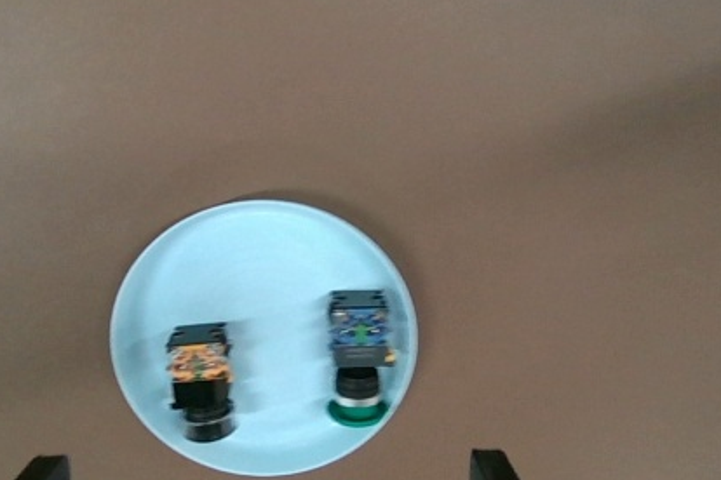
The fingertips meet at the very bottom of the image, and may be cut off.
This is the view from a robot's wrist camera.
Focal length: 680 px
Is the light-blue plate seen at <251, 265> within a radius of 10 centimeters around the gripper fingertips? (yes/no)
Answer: No
